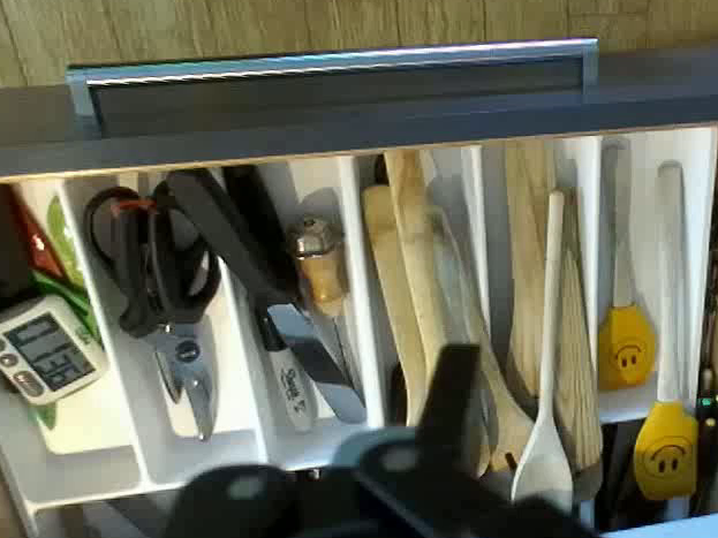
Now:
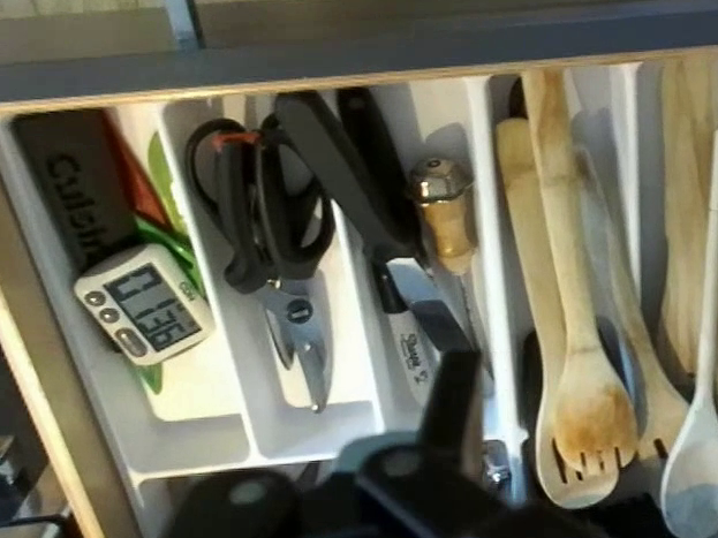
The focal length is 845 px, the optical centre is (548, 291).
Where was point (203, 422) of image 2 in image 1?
[95, 453]
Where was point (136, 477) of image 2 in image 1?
[31, 507]
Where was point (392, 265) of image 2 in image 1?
[272, 310]
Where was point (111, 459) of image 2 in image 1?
[7, 490]
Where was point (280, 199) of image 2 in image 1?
[171, 255]
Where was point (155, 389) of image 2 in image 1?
[49, 426]
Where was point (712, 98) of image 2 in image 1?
[547, 166]
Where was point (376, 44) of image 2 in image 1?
[257, 133]
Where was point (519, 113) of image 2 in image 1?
[382, 181]
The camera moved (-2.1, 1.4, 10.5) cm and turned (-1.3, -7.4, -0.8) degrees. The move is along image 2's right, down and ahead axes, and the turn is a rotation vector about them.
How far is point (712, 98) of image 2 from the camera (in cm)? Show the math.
In image 1: (547, 166)
Lens distortion: small
Corrected for the turn = (547, 166) rotated by (1.3, 7.4, 0.8) degrees = (659, 146)
Shift in x = 659 - 712 = -53 px
Pixels from centre = 659 - 548 = 111 px
Depth = (focal length × move right - pixels from centre × move ahead) / shift = (845 × (-2.1) - 111 × 10.5) / (-53) = (-1774.5 - 1165.5) / (-53) = -2940 / (-53) = 55.5 cm
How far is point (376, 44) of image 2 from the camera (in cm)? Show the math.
In image 1: (257, 133)
Lens distortion: small
Corrected for the turn = (257, 133) rotated by (1.3, 7.4, 0.8) degrees = (376, 116)
Shift in y = 116 - 44 = 72 px
Pixels from centre = 116 - 291 = -175 px
Depth = (focal length × move down - pixels from centre × move ahead) / shift = (845 × 1.4 - (-175) × 10.5) / 72 = (1183 - (-1837.5)) / 72 = 3020.5 / 72 = 42.0 cm
